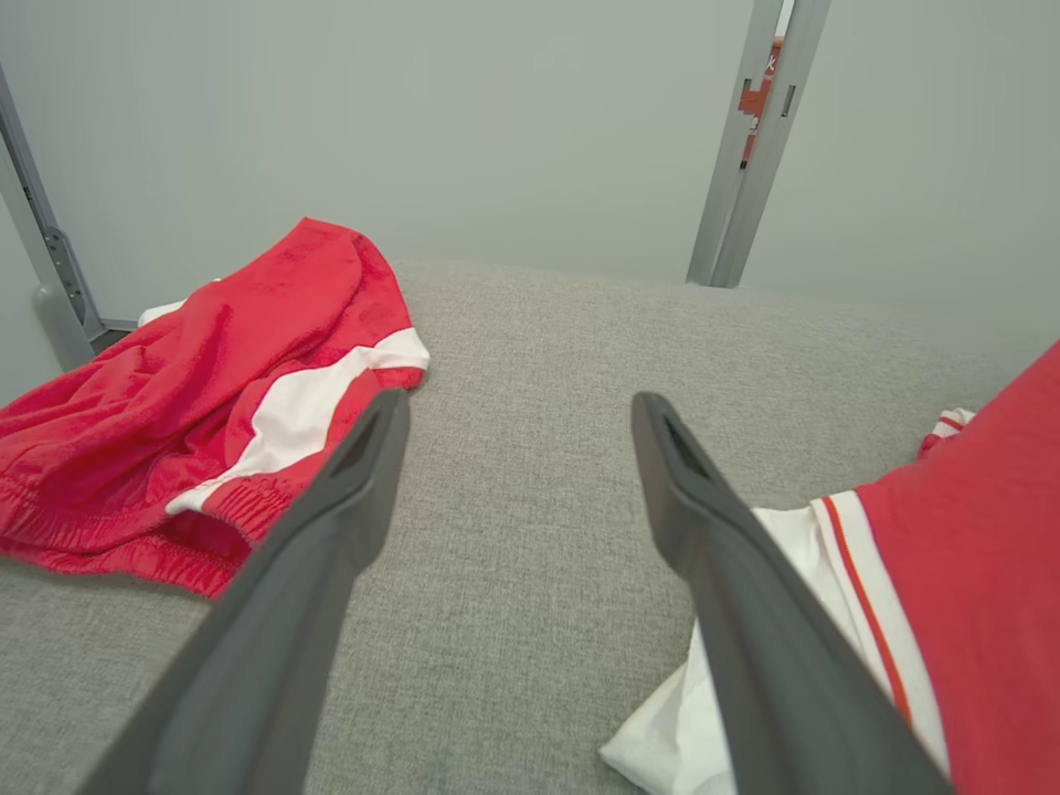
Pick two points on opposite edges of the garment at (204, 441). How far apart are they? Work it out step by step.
Real span ≈ 21.4 cm
Edges: (19, 557), (408, 316)
Span in pixels = sqrt((408 - 19)^2 + (557 - 316)^2) = 458 px
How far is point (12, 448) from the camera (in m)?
0.192
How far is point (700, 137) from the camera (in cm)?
65.9
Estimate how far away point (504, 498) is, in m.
0.237
